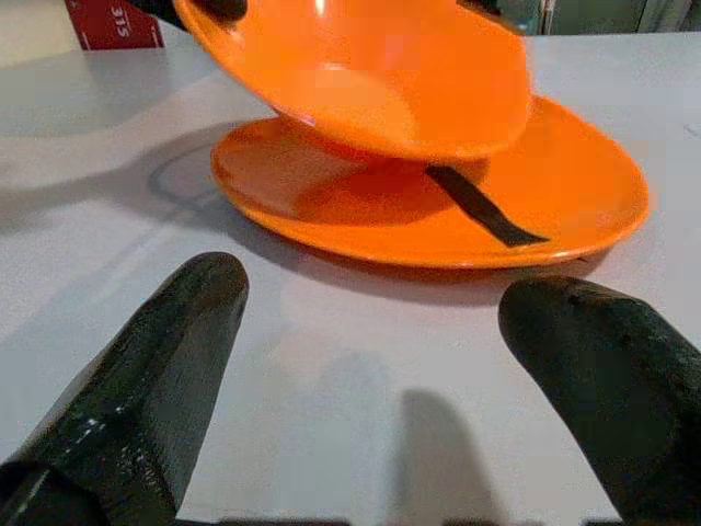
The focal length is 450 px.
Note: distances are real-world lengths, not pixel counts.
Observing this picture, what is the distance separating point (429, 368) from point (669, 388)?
79 mm

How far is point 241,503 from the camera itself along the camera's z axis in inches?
4.08

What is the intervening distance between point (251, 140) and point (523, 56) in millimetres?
165

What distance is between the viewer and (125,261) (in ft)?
0.627

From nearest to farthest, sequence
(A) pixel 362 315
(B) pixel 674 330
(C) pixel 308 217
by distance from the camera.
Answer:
1. (B) pixel 674 330
2. (A) pixel 362 315
3. (C) pixel 308 217

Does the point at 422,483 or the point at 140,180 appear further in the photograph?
the point at 140,180

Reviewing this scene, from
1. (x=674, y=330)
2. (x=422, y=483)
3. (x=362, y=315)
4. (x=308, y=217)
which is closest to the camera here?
(x=674, y=330)

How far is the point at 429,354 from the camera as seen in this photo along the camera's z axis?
0.140 m

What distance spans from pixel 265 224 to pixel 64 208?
13.1cm

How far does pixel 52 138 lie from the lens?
0.338 metres

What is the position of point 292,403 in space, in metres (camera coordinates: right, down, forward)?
(-0.016, 0.042, 0.128)

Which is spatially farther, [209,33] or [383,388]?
[209,33]

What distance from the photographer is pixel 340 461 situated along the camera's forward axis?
113mm

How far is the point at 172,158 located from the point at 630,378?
0.915 feet

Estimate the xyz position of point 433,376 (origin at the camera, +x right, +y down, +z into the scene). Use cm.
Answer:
(2.5, 3.6, 13.3)

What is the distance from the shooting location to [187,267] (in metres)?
0.087

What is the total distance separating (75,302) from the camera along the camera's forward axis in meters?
0.170

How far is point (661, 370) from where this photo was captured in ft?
0.205

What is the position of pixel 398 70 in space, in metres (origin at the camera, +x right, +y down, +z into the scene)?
(0.031, -0.119, 0.285)

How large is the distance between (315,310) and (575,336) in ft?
0.314

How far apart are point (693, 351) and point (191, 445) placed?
78 mm

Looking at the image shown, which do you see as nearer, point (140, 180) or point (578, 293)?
point (578, 293)

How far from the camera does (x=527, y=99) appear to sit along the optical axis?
23.8 centimetres
